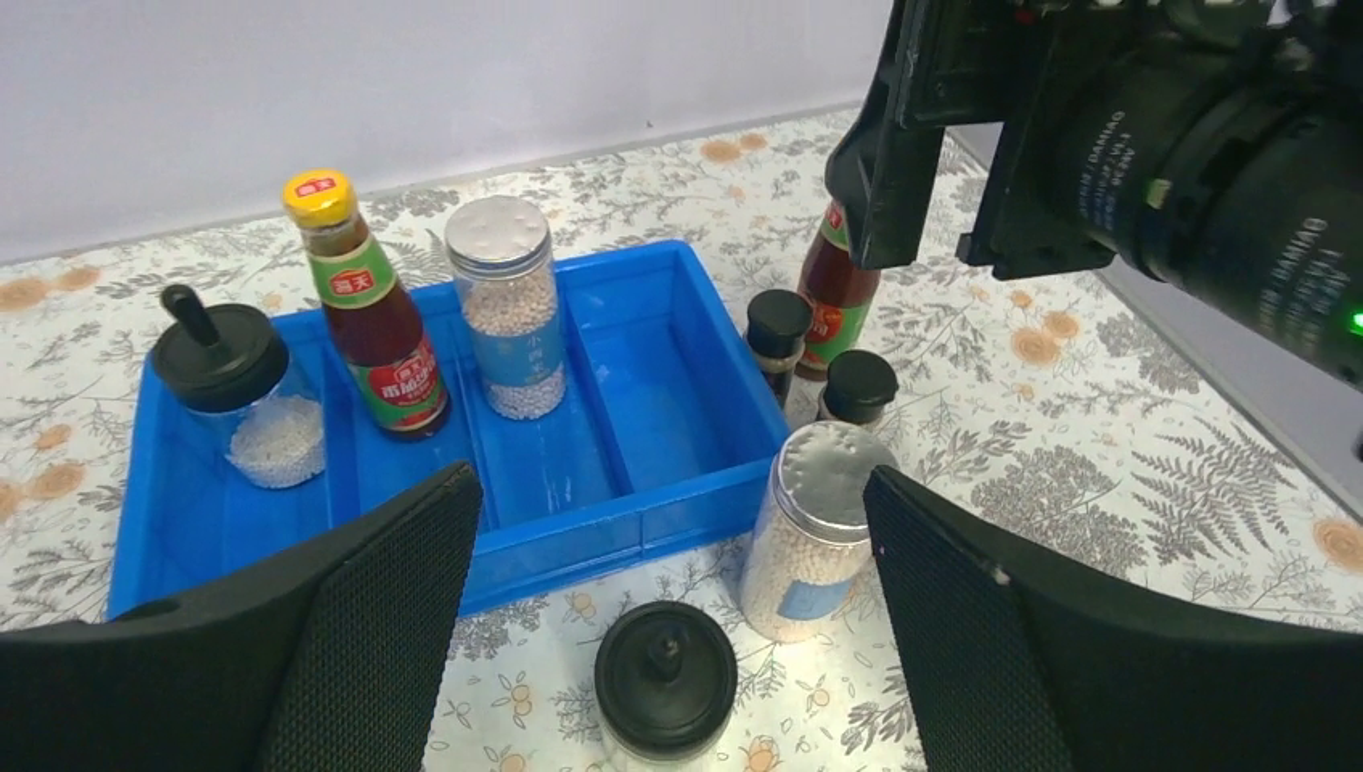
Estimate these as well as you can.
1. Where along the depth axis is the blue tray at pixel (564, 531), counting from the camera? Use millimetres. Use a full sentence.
The blue tray at pixel (564, 531) sits 357 mm from the camera.
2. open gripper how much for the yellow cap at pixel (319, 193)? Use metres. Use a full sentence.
A gripper closing on the yellow cap at pixel (319, 193) needs an opening of about 0.032 m.
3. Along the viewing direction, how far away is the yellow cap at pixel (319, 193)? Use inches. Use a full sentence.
The yellow cap at pixel (319, 193) appears at a camera distance of 13.2 in.
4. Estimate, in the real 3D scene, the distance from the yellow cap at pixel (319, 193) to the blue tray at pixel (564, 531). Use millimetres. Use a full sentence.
The actual distance between the yellow cap at pixel (319, 193) and the blue tray at pixel (564, 531) is close to 206 mm.
